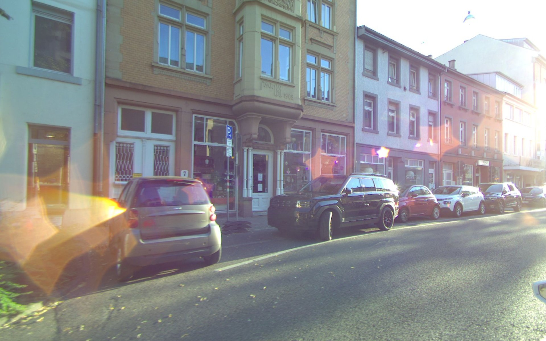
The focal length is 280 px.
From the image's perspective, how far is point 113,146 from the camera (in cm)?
941

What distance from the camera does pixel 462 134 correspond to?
2329 centimetres

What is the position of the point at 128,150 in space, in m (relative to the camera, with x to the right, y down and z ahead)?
(-5.01, -0.72, 9.61)

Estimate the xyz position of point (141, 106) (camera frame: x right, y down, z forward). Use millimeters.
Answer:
(-4686, -2229, 9800)

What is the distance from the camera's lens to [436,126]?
20702 mm

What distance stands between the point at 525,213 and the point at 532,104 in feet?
93.0

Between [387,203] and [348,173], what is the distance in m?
6.17

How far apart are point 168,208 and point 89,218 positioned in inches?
235

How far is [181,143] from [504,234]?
418 inches

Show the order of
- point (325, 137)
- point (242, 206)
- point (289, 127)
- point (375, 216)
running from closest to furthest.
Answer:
point (375, 216)
point (242, 206)
point (289, 127)
point (325, 137)

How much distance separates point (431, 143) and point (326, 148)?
9605 millimetres

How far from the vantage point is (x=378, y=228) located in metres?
8.87

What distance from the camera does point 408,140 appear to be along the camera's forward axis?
61.4 feet

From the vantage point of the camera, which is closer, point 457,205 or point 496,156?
point 457,205

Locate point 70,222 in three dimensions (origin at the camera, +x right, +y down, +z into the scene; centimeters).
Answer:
(-617, 144, 845)

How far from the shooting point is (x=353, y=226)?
939 centimetres

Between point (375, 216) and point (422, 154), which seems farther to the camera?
point (422, 154)

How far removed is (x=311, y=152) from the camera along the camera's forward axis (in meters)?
14.0

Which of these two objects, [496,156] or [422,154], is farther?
[496,156]

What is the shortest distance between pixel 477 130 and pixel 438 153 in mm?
7393

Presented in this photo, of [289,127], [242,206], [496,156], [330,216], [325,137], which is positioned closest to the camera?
[330,216]

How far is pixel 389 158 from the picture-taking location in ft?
60.9

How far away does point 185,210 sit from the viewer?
15.0 ft
